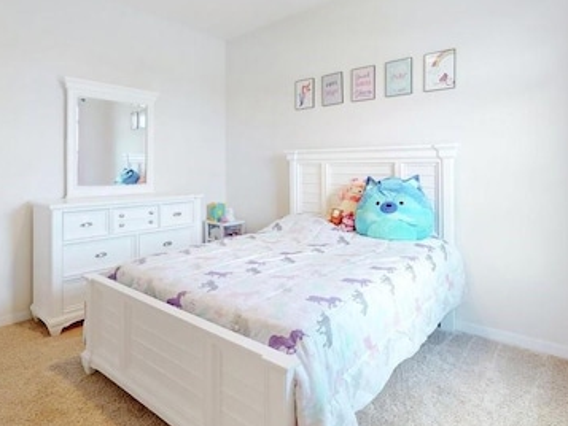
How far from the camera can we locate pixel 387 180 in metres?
2.93

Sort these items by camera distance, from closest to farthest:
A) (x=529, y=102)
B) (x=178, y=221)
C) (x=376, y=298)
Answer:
1. (x=376, y=298)
2. (x=529, y=102)
3. (x=178, y=221)

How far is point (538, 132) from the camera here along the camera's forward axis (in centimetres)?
260

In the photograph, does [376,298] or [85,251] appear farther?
[85,251]

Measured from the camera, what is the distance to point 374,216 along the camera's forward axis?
2779 millimetres

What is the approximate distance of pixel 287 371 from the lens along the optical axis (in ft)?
4.05

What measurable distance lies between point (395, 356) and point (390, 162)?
1.65 metres

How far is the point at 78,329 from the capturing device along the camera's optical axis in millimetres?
2719

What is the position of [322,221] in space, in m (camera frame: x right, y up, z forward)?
(0.27, -0.07, 3.08)

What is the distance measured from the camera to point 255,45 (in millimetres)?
4077

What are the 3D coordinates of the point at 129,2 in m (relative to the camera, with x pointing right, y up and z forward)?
(-1.37, 1.86, 3.35)

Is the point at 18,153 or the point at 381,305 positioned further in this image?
the point at 18,153

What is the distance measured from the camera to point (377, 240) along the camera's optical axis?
2.70 m

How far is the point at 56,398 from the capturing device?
1864 millimetres

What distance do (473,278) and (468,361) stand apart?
620 millimetres

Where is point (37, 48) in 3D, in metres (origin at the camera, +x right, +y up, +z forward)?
(-1.88, 1.25, 2.82)

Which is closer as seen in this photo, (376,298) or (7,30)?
(376,298)

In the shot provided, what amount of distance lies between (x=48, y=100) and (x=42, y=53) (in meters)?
0.36

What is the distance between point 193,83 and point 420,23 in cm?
221

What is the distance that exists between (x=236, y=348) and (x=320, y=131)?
256 centimetres

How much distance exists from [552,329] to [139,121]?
350 centimetres

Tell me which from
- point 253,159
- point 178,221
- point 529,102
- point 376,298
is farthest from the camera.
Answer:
point 253,159

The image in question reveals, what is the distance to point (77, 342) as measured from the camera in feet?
8.22
